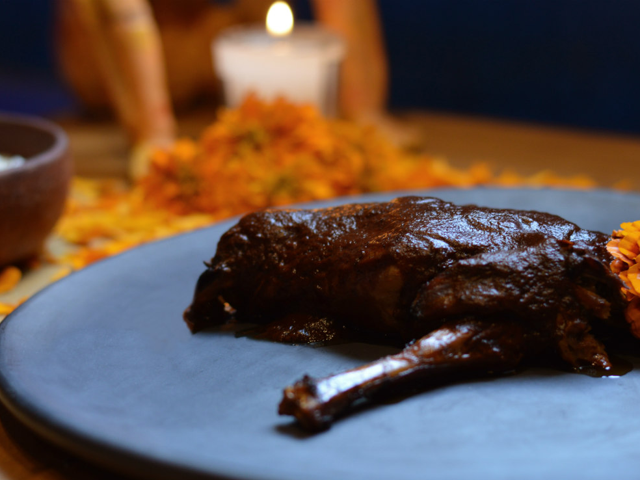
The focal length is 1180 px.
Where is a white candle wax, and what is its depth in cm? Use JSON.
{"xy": [280, 66], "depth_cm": 68.4}
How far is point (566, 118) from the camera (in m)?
0.939
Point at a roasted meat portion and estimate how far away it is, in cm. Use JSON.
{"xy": [413, 291], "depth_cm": 36.9}
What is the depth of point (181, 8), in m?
0.926
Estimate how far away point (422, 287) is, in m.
0.366
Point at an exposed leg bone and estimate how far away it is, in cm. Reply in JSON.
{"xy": [408, 369], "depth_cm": 34.3}
